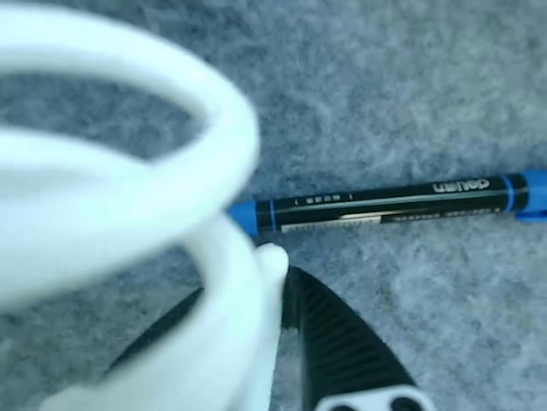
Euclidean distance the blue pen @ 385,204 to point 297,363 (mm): 59
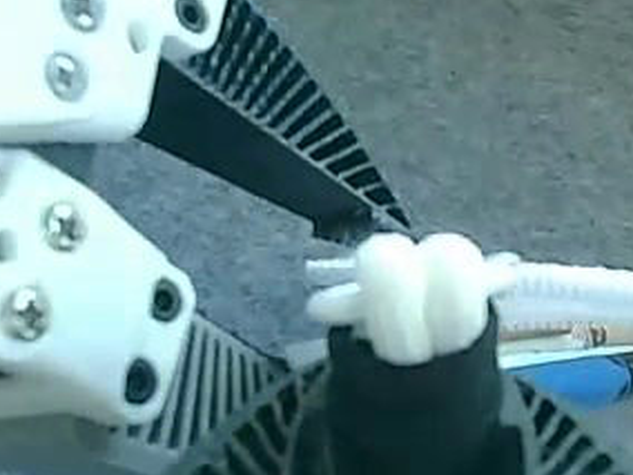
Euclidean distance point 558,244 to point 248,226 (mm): 115
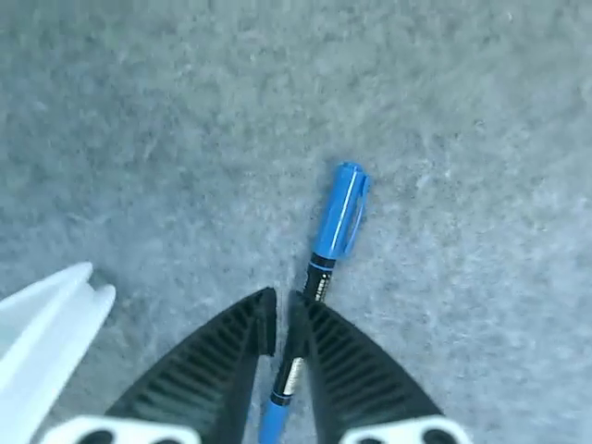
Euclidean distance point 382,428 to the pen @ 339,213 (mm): 106
